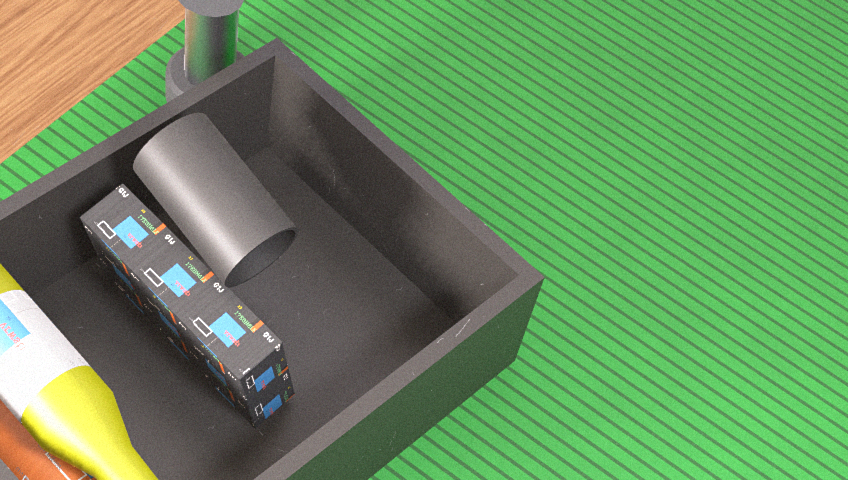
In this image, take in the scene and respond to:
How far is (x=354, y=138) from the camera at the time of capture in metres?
1.226

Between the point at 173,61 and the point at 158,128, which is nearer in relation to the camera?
the point at 158,128

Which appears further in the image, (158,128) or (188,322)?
(158,128)

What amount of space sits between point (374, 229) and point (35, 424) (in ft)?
1.137

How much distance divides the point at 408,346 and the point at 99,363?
0.791 ft

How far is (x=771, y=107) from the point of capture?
145.6cm

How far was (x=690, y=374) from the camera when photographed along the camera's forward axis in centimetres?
127.0

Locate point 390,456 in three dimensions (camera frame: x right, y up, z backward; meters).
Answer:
(-0.025, -0.163, -1.177)

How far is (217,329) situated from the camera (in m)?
1.111

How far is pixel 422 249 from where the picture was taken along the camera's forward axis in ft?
4.067

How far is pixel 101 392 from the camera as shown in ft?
3.465

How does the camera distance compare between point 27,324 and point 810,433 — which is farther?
point 810,433

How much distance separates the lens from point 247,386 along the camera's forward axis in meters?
1.113

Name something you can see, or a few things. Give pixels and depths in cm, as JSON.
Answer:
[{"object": "box", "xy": [190, 305], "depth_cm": 112.0}]

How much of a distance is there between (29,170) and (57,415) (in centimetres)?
32.2

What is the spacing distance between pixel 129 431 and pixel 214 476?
0.073 metres

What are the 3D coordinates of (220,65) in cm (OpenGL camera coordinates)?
(-17.0, 14.6, -130.6)

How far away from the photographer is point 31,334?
41.84 inches
